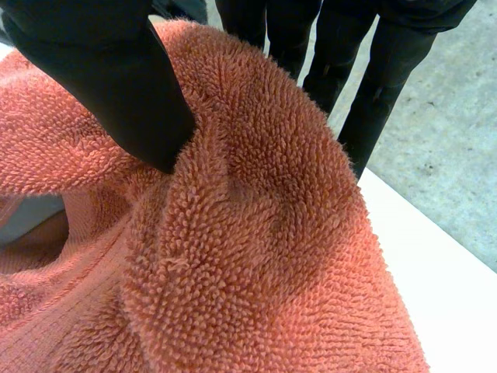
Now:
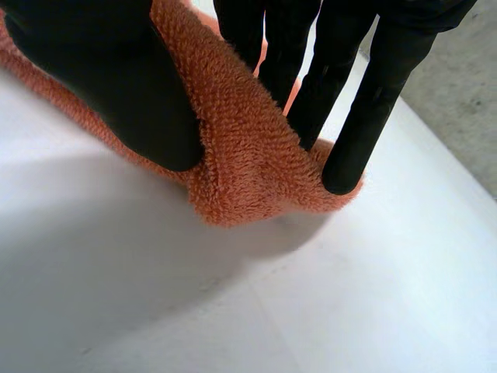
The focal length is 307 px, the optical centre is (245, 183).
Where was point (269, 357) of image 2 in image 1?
out of view
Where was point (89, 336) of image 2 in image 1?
out of view
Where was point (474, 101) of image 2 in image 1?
[427, 165]
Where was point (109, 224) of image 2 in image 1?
out of view
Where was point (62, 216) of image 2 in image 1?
out of view
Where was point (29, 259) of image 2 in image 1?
out of view
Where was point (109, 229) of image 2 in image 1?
out of view
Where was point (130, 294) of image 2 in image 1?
out of view
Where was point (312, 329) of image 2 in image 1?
out of view
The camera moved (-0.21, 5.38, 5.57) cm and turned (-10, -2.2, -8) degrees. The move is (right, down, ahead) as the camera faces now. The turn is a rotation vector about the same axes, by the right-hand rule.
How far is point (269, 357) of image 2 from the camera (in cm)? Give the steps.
In image 1: out of view, so can't triangulate
Depth by eye ≈ 12.0 cm
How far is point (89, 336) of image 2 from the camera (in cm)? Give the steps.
In image 1: out of view, so can't triangulate
Depth by eye ≈ 9.2 cm
